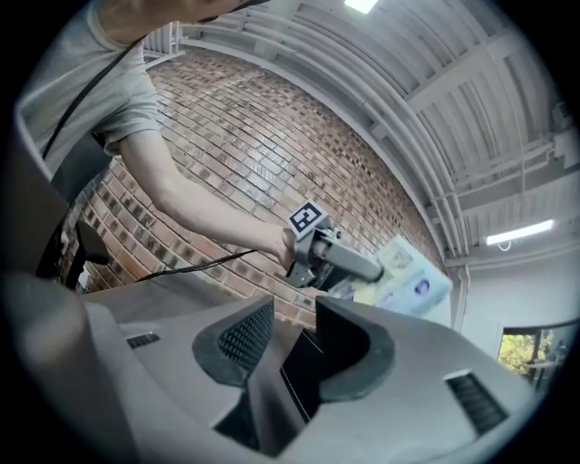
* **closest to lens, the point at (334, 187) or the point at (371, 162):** the point at (334, 187)
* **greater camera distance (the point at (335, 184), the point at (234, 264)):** the point at (335, 184)
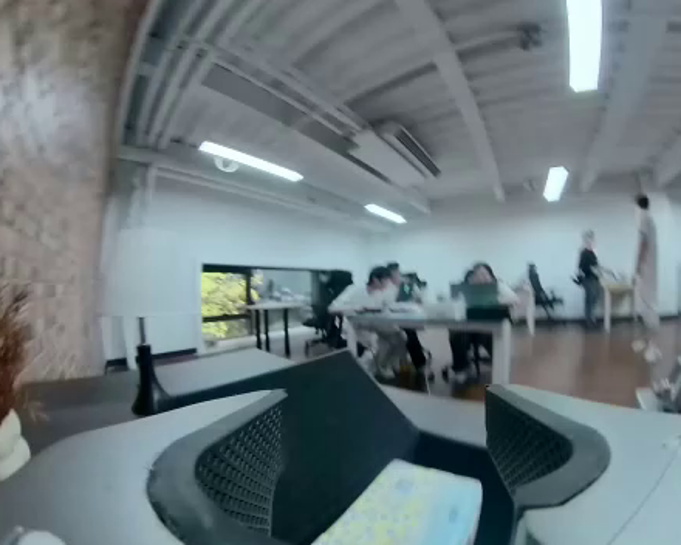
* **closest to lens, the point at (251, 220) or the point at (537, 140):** the point at (537, 140)
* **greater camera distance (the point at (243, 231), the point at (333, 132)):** the point at (243, 231)
